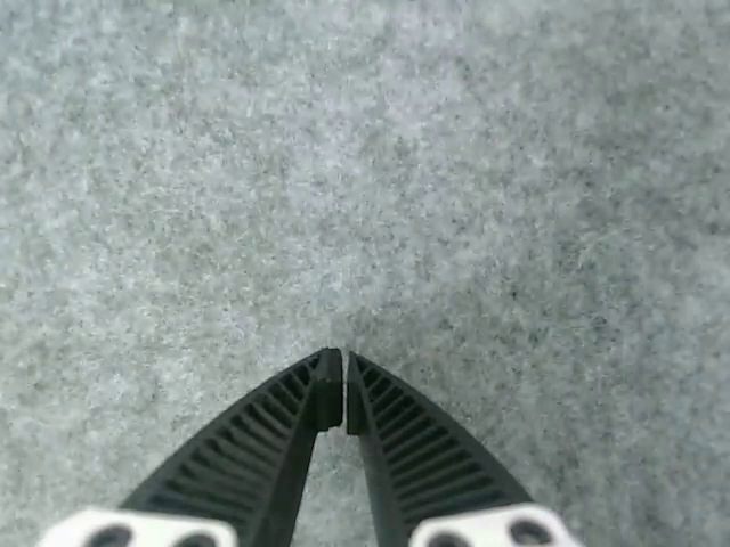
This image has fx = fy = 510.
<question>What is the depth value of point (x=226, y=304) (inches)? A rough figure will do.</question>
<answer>about 6 inches</answer>
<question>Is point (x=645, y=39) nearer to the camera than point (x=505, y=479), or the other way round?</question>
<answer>point (x=505, y=479)</answer>
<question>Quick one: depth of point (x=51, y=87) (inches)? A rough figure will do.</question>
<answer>about 6 inches</answer>
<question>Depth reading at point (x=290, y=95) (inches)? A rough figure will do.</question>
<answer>about 6 inches</answer>
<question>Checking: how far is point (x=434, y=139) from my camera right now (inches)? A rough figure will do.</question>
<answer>about 6 inches</answer>
